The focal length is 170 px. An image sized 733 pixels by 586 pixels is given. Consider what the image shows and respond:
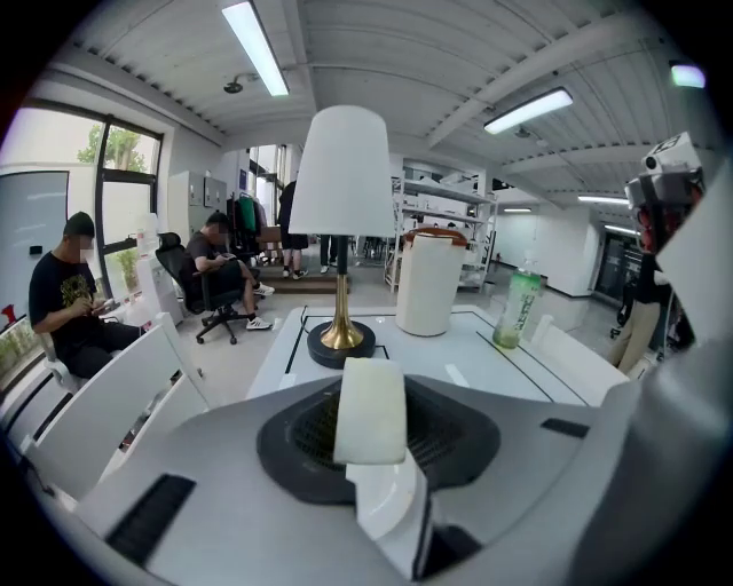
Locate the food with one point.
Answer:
(369, 418)

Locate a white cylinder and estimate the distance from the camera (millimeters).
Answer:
[426,287], 334 millimeters

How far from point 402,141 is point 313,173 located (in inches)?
142.47

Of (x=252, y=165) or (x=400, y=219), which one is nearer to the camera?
(x=400, y=219)

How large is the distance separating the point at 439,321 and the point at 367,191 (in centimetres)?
29.9

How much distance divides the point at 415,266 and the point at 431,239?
5.9 cm

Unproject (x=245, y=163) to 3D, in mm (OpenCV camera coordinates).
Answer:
(-2960, -3118, 3034)

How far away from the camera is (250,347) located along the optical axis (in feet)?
4.652

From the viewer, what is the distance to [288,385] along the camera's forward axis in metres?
0.230

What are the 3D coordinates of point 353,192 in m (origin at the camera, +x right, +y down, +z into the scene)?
(-0.017, -0.110, 0.174)

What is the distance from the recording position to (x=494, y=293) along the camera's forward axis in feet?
10.720

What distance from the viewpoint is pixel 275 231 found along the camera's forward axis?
327.2 cm

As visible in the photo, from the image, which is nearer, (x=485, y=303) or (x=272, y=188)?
(x=485, y=303)

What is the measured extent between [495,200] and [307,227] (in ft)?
12.901

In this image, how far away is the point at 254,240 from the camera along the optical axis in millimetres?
3253

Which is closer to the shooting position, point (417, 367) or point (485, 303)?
point (417, 367)

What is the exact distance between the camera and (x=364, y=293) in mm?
2910

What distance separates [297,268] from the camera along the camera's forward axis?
2.983 m

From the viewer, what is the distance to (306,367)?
10.50 inches

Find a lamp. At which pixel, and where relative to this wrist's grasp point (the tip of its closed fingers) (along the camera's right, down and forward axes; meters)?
[340, 219], offset (-0.039, -0.134, 0.069)
